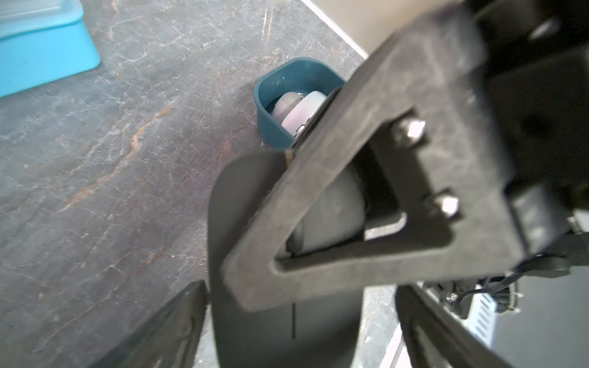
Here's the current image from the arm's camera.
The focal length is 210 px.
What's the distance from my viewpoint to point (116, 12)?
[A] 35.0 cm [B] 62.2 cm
A

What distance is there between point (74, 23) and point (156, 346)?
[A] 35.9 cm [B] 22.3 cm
A

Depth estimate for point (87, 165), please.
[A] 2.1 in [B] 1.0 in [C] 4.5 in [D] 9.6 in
D

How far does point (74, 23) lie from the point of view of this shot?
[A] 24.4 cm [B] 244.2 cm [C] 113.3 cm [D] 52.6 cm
A

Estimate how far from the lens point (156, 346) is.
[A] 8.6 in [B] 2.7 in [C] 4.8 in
B

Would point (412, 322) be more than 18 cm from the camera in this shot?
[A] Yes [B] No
B

